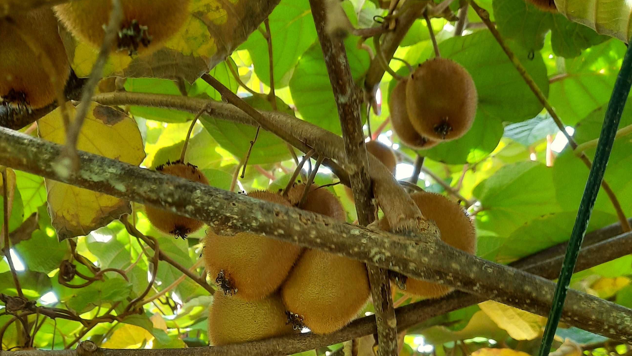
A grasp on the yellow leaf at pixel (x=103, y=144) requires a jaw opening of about 8.9 centimetres.
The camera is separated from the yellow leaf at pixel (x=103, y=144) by 55.9 centimetres.
